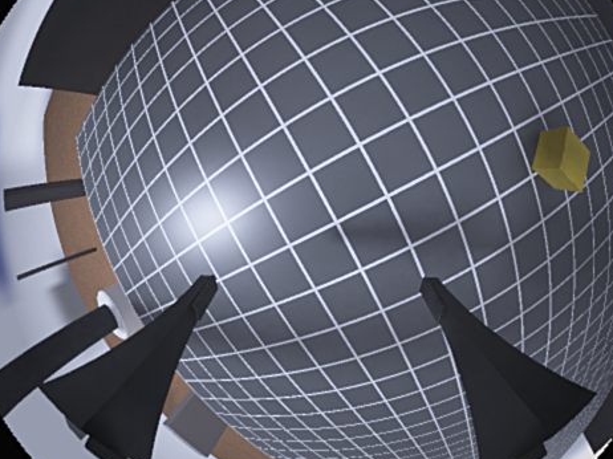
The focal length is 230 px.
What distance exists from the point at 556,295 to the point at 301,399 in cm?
30.1

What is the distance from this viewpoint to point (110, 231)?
0.787 feet

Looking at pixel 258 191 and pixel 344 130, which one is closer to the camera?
pixel 344 130

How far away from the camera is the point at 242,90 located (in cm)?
15.7

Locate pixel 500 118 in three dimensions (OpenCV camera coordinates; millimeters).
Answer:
(145, -82, 114)

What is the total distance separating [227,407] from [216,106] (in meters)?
0.39

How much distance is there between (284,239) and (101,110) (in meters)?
0.33

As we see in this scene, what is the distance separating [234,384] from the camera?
0.787 feet

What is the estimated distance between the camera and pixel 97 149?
0.22 meters

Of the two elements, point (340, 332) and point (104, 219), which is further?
point (104, 219)

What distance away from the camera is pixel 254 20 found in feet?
0.46

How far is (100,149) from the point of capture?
0.22 meters

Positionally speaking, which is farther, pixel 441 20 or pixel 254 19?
pixel 254 19

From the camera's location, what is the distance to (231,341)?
0.716 ft

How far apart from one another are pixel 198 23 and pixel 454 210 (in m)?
0.29

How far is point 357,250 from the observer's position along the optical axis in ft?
0.54

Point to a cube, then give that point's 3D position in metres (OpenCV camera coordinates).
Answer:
[557, 162], at (0.171, -0.043, 0.083)

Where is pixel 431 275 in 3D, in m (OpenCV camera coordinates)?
(0.094, 0.036, 0.154)
